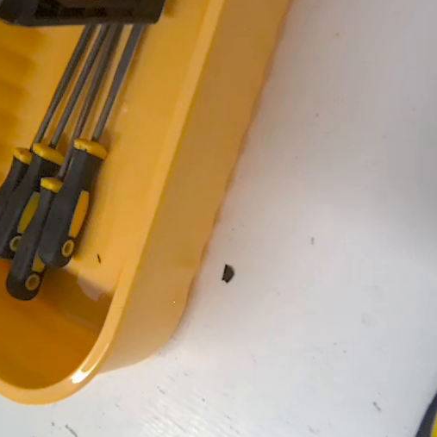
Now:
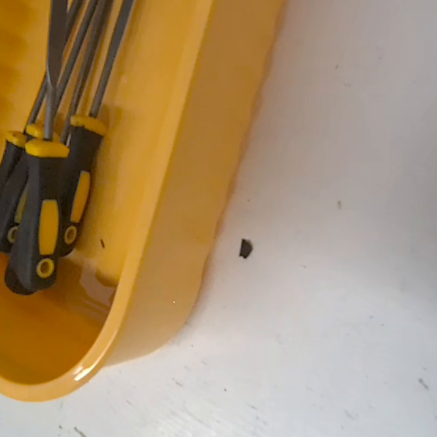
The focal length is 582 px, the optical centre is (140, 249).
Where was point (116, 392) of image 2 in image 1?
[105, 396]
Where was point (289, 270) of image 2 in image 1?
[265, 296]
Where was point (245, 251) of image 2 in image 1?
[227, 276]
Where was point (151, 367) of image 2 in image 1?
[138, 375]
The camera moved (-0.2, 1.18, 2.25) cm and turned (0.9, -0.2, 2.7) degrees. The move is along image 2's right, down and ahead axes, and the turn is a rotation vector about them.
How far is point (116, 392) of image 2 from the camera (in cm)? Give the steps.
Same point in image 1: (105, 396)
Lens distortion: small, but non-square pixels can throw off triangulation
Estimated depth ≈ 25.9 cm
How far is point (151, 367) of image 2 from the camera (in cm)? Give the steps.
Same point in image 1: (138, 375)
Lens distortion: small, but non-square pixels can throw off triangulation
Estimated depth ≈ 24.9 cm
